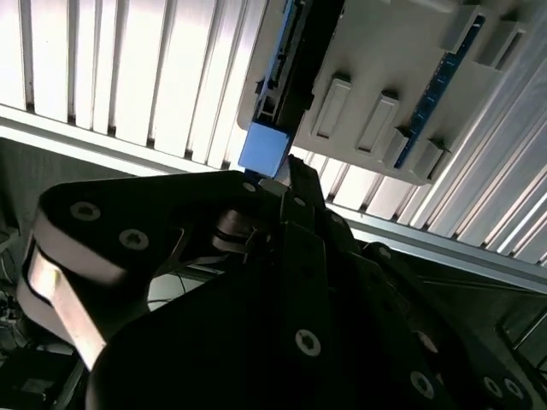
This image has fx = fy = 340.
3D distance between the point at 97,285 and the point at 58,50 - 32 centimeters
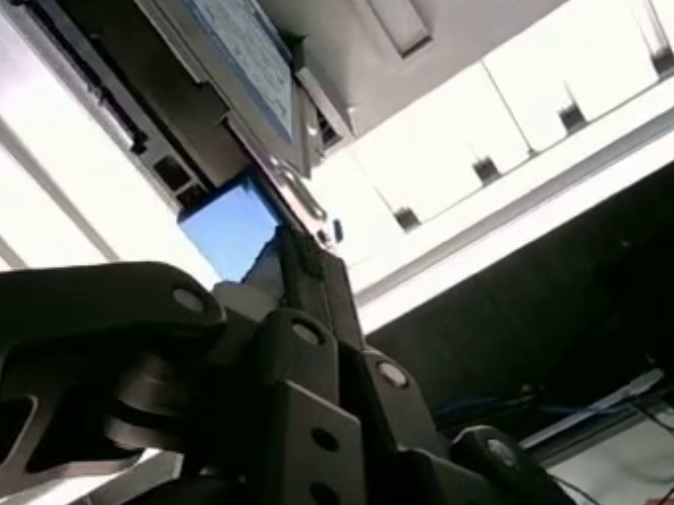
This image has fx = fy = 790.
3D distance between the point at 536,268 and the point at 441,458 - 124 centimeters
